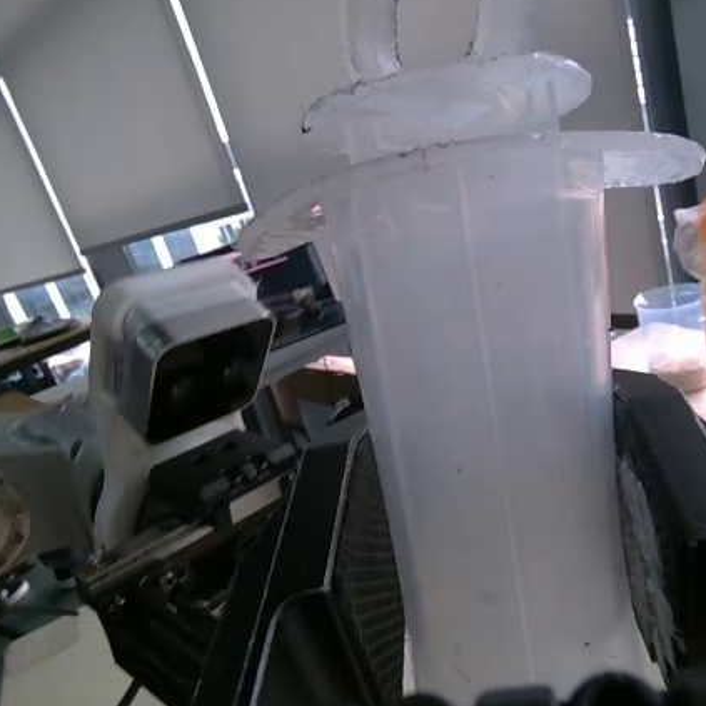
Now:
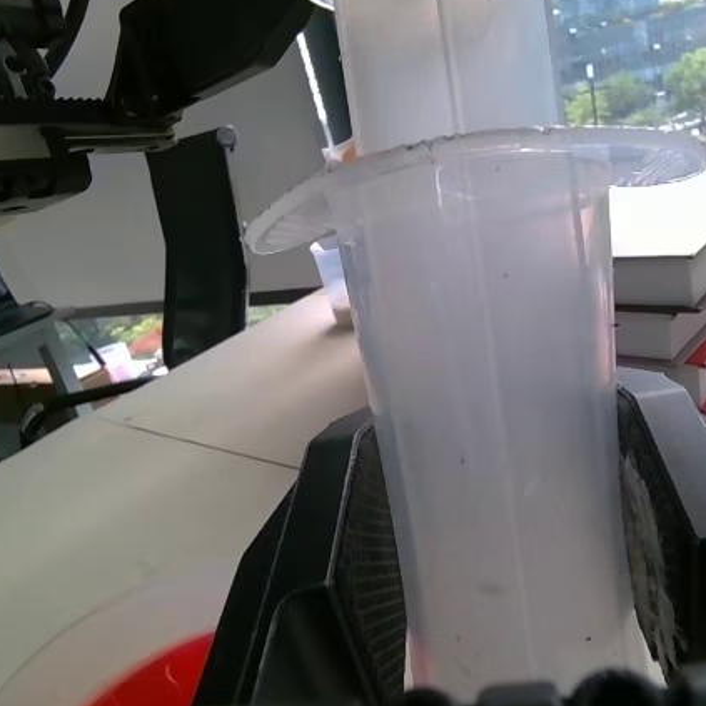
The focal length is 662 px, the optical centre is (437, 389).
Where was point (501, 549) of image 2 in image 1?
moved
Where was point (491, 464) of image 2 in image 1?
moved
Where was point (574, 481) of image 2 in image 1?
moved
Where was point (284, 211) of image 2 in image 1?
on the gripper
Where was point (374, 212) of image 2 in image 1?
moved
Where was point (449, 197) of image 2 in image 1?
moved
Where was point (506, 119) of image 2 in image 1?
moved
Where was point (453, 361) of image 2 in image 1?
moved
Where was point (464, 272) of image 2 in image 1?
moved
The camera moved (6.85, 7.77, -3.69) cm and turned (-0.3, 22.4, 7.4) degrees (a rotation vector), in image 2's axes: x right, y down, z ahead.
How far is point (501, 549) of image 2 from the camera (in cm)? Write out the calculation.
Match in image 1: it moved, so can't triangulate
Depth by eye: about 8.4 cm
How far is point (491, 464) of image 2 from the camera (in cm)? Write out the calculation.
Match in image 1: it moved, so can't triangulate
Depth by eye: about 8.1 cm
